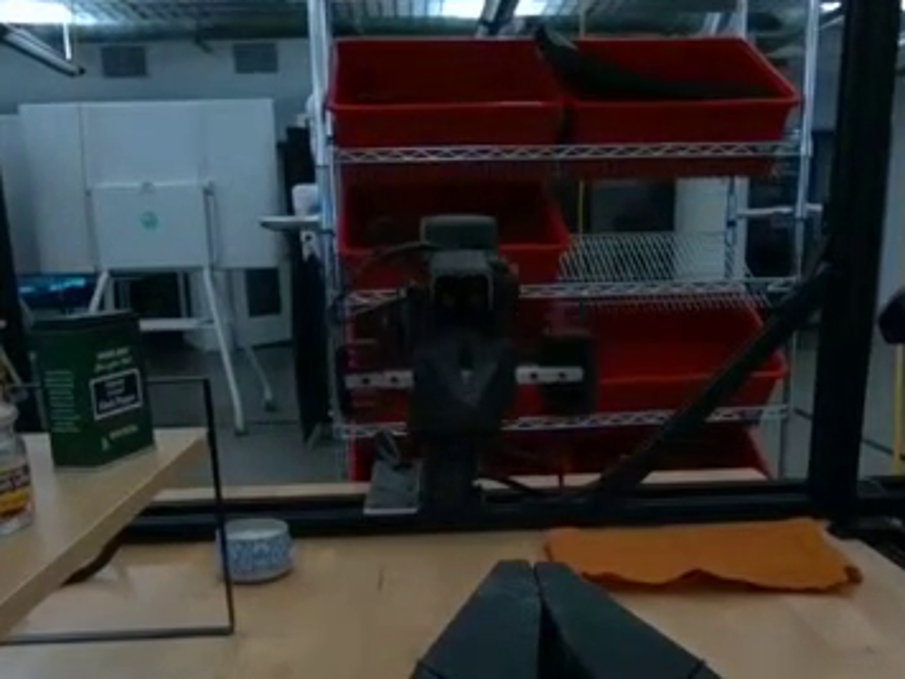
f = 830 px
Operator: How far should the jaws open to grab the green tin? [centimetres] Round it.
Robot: 5 cm
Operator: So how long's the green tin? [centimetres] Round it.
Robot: 8 cm
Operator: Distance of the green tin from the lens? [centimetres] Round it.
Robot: 44 cm
